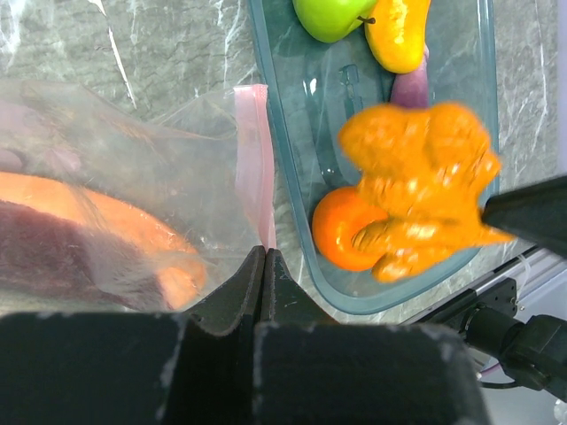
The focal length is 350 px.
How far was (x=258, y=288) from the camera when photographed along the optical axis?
0.325 ft

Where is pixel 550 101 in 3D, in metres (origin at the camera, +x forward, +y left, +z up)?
(0.526, -0.412, 0.174)

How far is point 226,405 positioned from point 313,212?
319mm

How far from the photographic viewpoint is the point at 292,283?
10.3cm

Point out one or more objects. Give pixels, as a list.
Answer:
- large clear crinkly zip-top bag (159, 168)

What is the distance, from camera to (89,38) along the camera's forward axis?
0.866 feet

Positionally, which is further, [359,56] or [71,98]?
[359,56]

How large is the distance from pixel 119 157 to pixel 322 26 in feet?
0.664

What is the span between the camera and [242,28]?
31.1 centimetres

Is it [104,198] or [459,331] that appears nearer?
[104,198]

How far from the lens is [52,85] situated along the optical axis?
0.259 m

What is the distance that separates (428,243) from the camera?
0.208 m

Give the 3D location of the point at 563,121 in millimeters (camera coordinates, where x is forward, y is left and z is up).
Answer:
(549, -451, 149)

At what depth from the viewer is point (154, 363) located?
0.031 metres

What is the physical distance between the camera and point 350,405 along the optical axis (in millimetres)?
29

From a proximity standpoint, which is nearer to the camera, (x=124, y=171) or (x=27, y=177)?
(x=27, y=177)

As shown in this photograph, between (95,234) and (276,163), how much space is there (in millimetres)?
175

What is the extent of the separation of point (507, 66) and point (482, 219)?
15.59 inches
